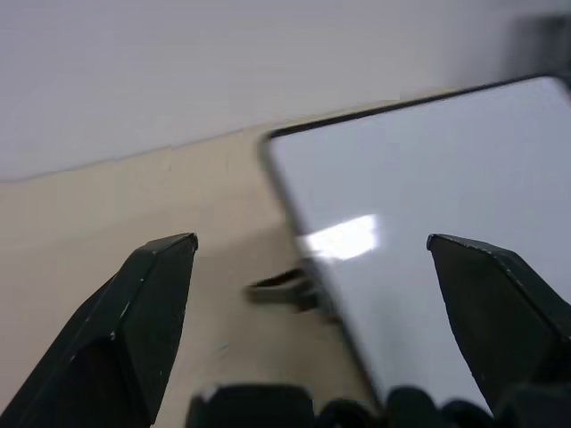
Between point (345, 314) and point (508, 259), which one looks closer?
point (508, 259)

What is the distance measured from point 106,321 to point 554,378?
8.0 centimetres

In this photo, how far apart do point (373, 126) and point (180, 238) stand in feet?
0.46

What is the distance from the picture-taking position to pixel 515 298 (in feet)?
0.23

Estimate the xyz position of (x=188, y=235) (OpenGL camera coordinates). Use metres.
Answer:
(-0.027, -0.006, -0.098)

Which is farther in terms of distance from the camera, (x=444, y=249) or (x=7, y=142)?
(x=7, y=142)

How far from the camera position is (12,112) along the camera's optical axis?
0.33 m

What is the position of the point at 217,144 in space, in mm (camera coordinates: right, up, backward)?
(-85, 88, -437)

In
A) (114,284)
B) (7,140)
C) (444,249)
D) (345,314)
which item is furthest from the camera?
(7,140)

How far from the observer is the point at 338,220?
16.9 cm

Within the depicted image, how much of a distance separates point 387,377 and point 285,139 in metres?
0.12

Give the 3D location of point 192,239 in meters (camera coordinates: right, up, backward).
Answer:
(-0.027, -0.007, -0.101)

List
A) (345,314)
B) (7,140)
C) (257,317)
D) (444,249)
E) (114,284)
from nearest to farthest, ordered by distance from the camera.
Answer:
(114,284)
(444,249)
(345,314)
(257,317)
(7,140)

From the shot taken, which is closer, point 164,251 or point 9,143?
point 164,251

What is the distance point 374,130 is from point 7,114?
34.9cm

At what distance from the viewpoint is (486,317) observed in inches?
3.02

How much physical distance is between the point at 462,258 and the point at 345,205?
8.8cm

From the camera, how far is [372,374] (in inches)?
5.60

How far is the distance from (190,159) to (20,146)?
171mm

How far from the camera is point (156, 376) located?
0.07 metres

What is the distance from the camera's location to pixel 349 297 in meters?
0.15

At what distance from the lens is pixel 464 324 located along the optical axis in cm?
8.5

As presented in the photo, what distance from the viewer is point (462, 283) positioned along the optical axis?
0.283 feet
